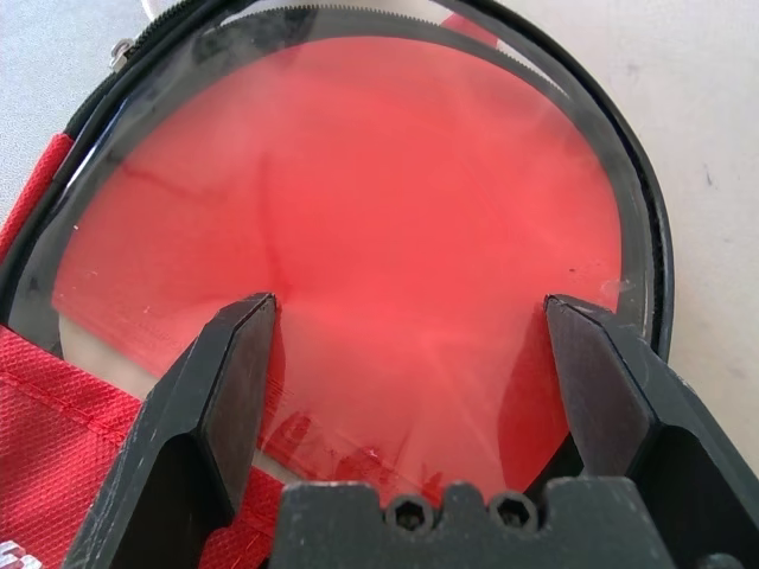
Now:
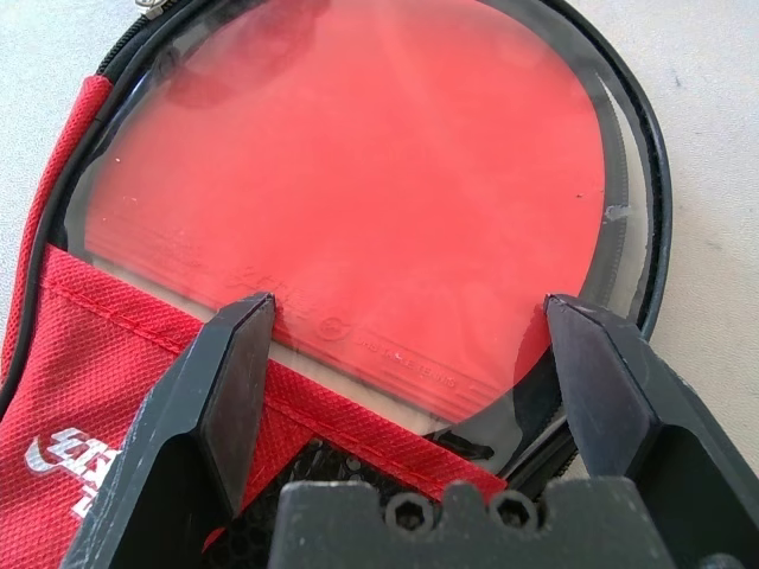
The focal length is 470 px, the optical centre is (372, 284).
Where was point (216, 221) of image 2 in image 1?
[226, 274]
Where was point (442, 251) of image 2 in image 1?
[455, 333]
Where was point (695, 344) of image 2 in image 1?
hidden
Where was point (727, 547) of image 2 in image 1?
on the gripper
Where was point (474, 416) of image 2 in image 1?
hidden
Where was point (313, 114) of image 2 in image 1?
[338, 171]
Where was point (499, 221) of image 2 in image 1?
[518, 306]
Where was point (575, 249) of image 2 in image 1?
hidden
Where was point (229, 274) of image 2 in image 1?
hidden
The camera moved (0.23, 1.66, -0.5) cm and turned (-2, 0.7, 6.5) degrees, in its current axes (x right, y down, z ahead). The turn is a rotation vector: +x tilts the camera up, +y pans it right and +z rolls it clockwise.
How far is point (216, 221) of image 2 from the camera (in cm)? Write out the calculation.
Match in image 1: (226, 274)
Lens distortion: small
With the camera's turn undone = (226, 274) rotated by (2, -0.7, -6.5) degrees = (218, 275)
Disparity in y = 275 - 221 = 54 px
Pixels from centre = 275 - 284 = -9 px
Depth = (focal length × move down - pixels from centre × move ahead) / disparity = (470 × 1.66 - (-9) × (-0.5)) / 54 = (780.2 - 4.5) / 54 = 775.7 / 54 = 14.4 cm
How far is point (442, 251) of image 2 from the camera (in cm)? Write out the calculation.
Match in image 1: (455, 333)
Lens distortion: small
With the camera's turn undone = (455, 333) rotated by (2, -0.7, -6.5) degrees = (453, 307)
Disparity in y = 307 - 251 = 56 px
Pixels from centre = 307 - 284 = 23 px
Depth = (focal length × move down - pixels from centre × move ahead) / disparity = (470 × 1.66 - 23 × (-0.5)) / 56 = (780.2 - (-11.5)) / 56 = 791.7 / 56 = 14.1 cm
